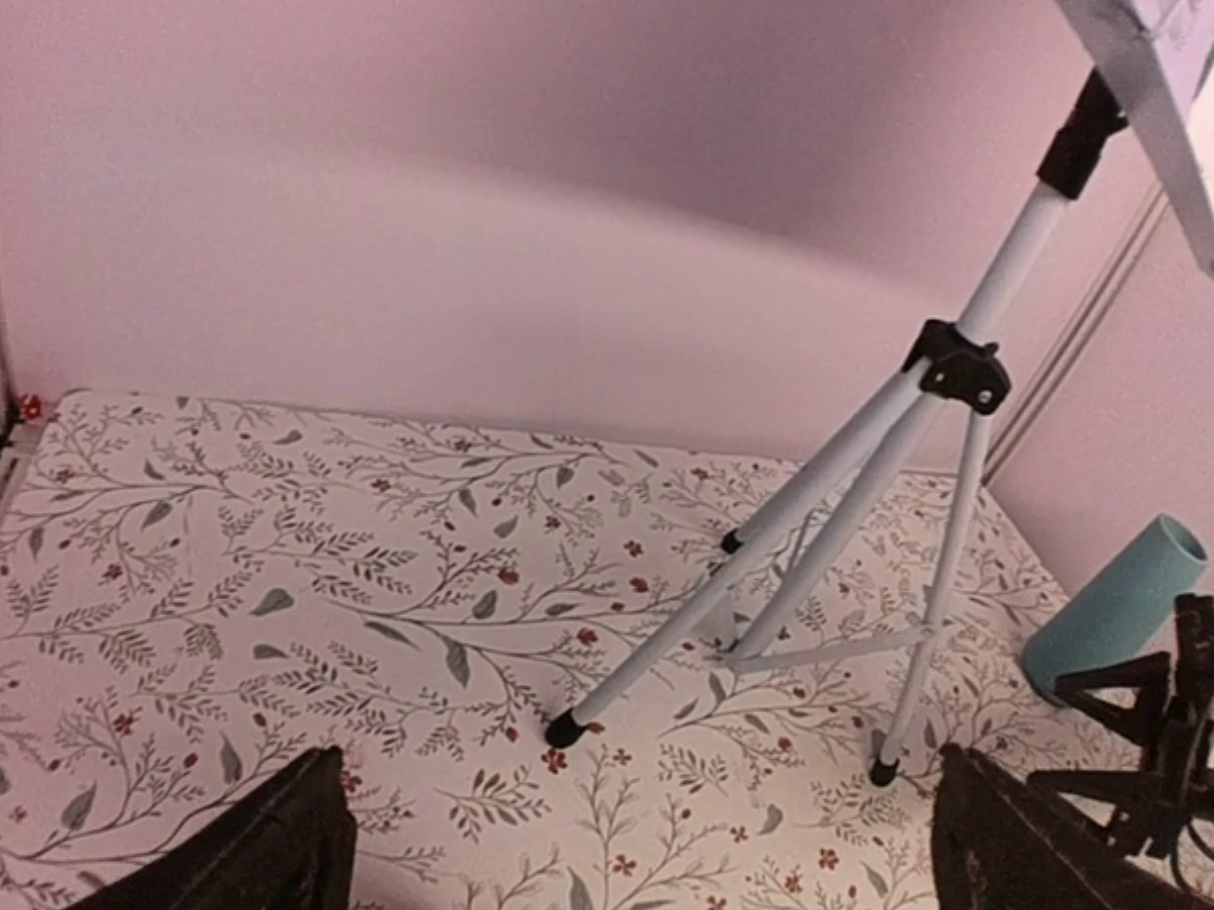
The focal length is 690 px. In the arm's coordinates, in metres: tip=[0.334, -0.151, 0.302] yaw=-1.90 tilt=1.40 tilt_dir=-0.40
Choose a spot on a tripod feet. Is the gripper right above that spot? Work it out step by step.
Tripod feet: pixel (561, 735)
Going straight down, the gripper lands: below the picture
Error right in the picture: about 0.057 m
Error up in the picture: about 0.175 m
Picture right, in the arm's axes = (cos(yaw), sin(yaw)) = (cos(-1.90), sin(-1.90)) = (-0.323, -0.946)
Picture up, in the arm's axes = (-sin(yaw), cos(yaw)) = (0.946, -0.323)
Move = error right * picture right + error up * picture up = 0.057 * (-0.323, -0.946) + 0.175 * (0.946, -0.323) = (0.147, -0.110) m
New position = tip + move = (0.334, -0.151) + (0.147, -0.110) = (0.481, -0.261) m
Distance to move = sqrt(0.147^2 + (-0.110)^2) = 0.184 m
Lined up (within 0.02 m)? 0.184 >= 0.02, so no
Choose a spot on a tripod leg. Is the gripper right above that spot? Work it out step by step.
Tripod leg: pixel (980, 425)
Going straight down, the gripper lands: below the picture
Error right in the picture: about 0.194 m
Error up in the picture: about 0.226 m
Picture right, in the arm's axes = (cos(yaw), sin(yaw)) = (cos(-1.90), sin(-1.90)) = (-0.323, -0.946)
Picture up, in the arm's axes = (-sin(yaw), cos(yaw)) = (0.946, -0.323)
Move = error right * picture right + error up * picture up = 0.194 * (-0.323, -0.946) + 0.226 * (0.946, -0.323) = (0.151, -0.257) m
New position = tip + move = (0.334, -0.151) + (0.151, -0.257) = (0.485, -0.408) m
Distance to move = sqrt(0.151^2 + (-0.257)^2) = 0.298 m
Lined up (within 0.02 m)? 0.298 >= 0.02, so no
